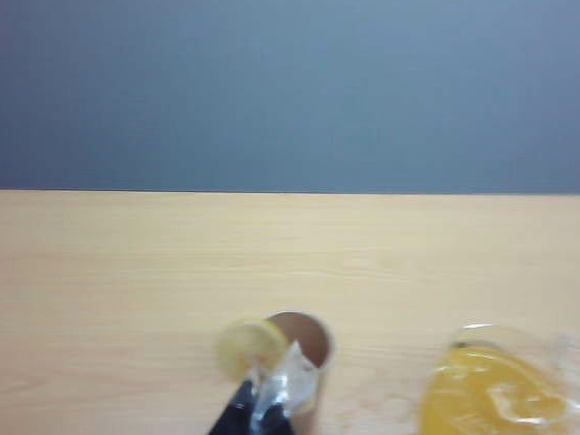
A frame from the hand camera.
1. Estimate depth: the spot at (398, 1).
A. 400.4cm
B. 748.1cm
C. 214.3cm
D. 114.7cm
D
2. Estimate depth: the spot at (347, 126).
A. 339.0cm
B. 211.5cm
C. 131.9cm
C
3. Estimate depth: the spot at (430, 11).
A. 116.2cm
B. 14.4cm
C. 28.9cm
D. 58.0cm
A
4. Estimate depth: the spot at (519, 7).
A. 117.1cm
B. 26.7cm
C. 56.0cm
A
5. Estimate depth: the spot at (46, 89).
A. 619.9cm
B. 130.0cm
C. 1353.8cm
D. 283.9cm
B
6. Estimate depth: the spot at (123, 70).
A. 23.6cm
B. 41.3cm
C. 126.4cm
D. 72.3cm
C
